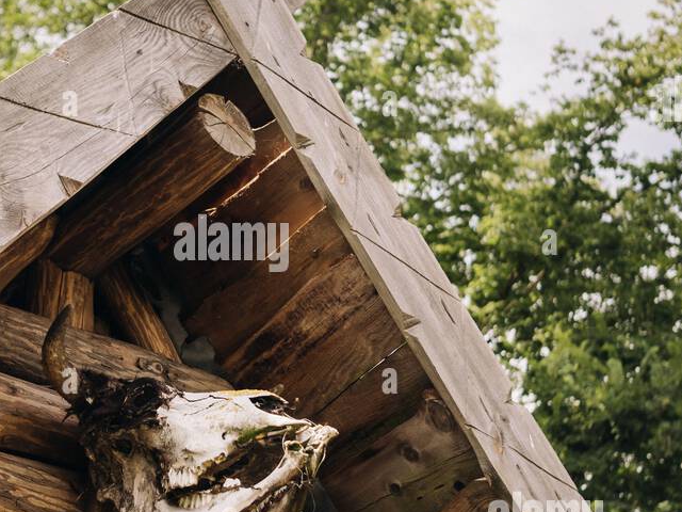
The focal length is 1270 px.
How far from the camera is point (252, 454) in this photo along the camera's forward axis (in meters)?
3.17

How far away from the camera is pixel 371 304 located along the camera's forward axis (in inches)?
160

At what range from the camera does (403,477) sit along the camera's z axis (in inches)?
168

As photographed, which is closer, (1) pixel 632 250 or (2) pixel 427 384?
(2) pixel 427 384

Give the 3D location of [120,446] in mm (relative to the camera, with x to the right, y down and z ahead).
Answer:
(-595, 515, 3391)

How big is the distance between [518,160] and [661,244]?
7.66 ft

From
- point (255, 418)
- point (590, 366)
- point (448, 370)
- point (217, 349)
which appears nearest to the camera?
point (255, 418)

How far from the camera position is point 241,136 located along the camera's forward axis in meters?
3.75

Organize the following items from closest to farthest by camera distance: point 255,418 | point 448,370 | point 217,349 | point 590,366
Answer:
point 255,418
point 448,370
point 217,349
point 590,366

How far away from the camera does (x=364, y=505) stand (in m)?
4.38

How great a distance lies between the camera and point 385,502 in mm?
4327

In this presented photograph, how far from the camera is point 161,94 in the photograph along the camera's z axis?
332 centimetres

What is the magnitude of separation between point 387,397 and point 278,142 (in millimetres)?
897

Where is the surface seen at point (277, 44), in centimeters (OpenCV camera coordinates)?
(-19, -64, 384)

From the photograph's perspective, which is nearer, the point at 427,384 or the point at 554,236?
the point at 427,384

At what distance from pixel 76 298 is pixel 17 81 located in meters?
1.23

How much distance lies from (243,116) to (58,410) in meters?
1.04

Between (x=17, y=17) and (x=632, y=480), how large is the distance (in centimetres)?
1066

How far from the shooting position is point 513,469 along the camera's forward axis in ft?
12.4

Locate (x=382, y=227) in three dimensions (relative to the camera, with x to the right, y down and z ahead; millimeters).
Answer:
(122, -85, 3859)

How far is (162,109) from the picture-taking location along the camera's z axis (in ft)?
10.8

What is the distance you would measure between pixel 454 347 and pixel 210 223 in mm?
947

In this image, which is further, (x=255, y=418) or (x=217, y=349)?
(x=217, y=349)
